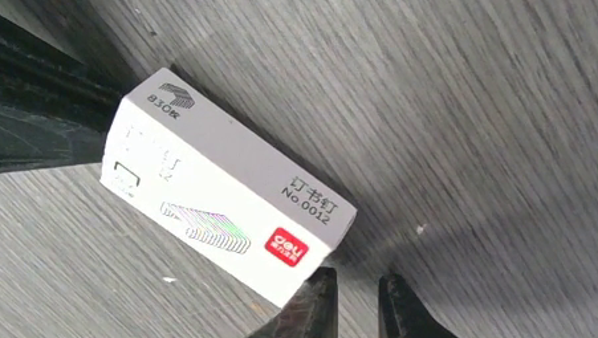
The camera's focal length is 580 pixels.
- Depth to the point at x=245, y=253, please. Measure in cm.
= 13.2
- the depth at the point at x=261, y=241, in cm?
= 12.9
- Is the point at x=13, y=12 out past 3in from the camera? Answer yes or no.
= Yes
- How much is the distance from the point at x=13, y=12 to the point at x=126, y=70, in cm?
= 3.0
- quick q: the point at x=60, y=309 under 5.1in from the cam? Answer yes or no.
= No
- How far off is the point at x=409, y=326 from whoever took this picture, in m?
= 0.098
